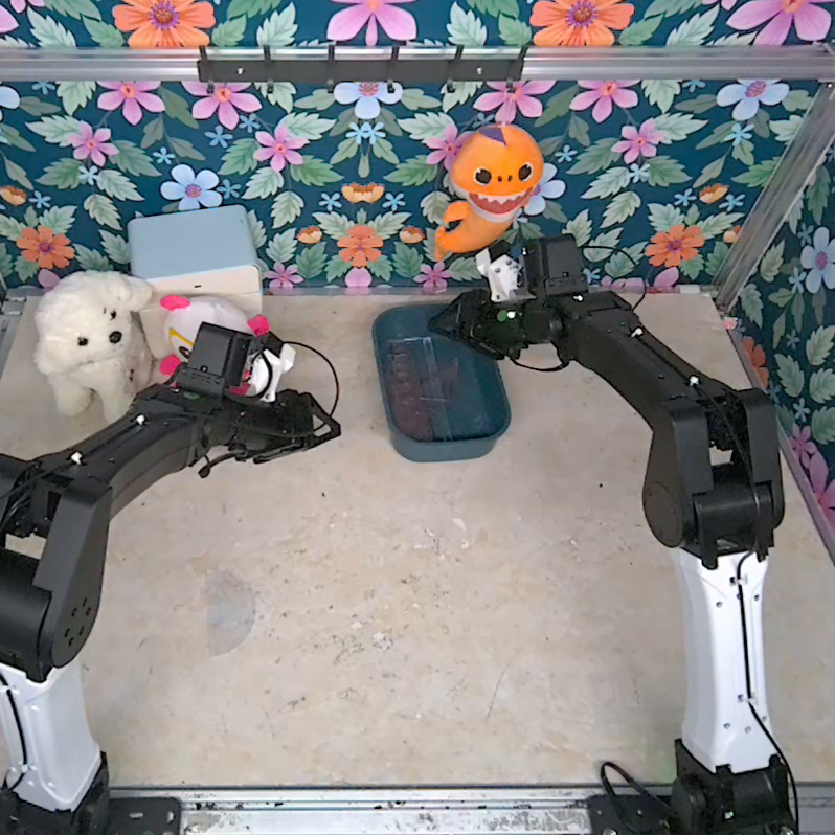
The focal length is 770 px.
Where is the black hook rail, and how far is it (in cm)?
(395, 70), 93.9 cm
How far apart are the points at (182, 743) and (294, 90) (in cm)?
79.1
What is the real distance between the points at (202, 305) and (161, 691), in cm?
45.5
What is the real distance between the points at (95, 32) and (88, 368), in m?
0.416
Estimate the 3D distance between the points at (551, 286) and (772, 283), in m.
0.505
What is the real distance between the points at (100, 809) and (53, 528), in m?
0.326
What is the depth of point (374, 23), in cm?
93.2
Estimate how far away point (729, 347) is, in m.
1.179
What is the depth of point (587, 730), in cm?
82.2
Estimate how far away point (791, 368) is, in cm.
110.7
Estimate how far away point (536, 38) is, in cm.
94.9
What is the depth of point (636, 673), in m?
0.863
